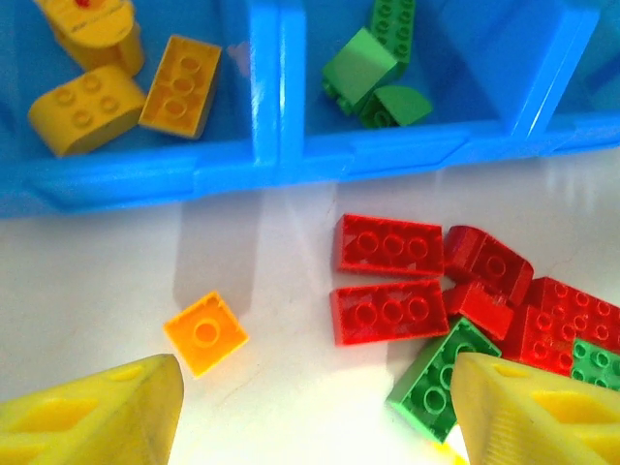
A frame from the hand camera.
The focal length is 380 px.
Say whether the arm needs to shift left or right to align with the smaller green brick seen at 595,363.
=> right
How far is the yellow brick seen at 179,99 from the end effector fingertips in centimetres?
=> 18.7
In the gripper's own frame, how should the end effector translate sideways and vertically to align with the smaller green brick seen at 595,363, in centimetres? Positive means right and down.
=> [17.1, 10.0]
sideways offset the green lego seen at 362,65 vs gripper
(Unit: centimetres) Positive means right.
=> 3.1
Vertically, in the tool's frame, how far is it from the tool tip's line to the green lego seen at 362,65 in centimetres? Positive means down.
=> -6.3
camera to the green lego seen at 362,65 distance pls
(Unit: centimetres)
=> 24.4
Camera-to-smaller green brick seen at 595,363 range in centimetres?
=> 22.9
